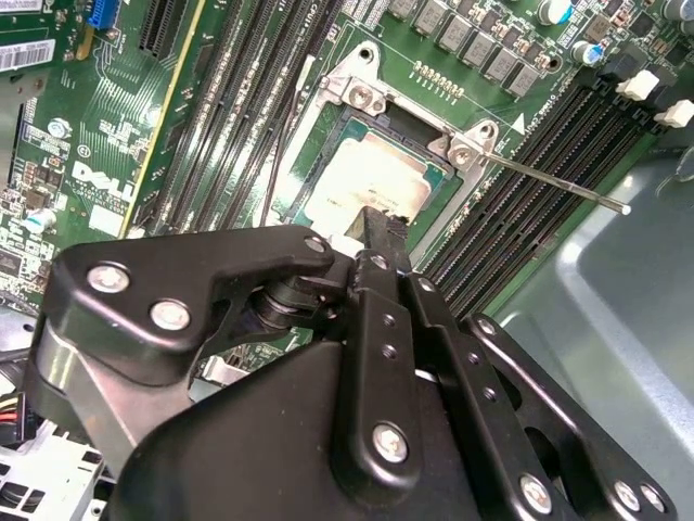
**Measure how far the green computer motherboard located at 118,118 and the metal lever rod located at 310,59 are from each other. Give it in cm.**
8.0 cm

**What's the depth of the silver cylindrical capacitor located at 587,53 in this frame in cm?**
14.8 cm

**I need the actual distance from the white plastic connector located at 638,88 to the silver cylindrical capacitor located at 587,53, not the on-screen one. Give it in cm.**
2.1 cm

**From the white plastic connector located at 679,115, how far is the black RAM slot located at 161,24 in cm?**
18.2 cm

